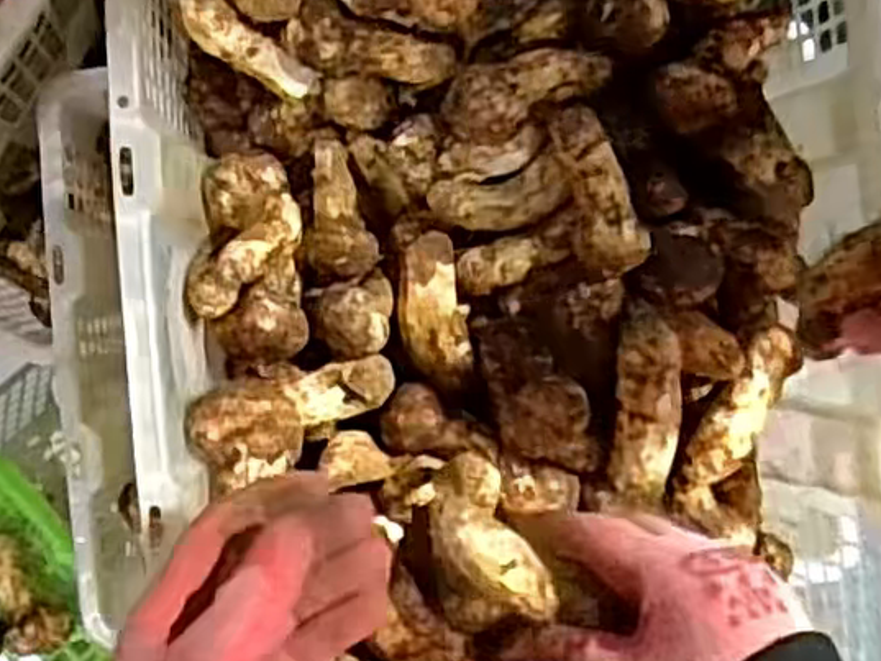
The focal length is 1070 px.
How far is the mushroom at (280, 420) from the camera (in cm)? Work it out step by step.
Opposite edges: (190, 450), (395, 377)
Actual size: about 11.1 cm
Apparent size = sqrt((395 - 190)^2 + (450 - 377)^2) = 218 px
Distance = focal length * actual size / apparent size = 1070 * 11.1 / 218 = 54.5 cm
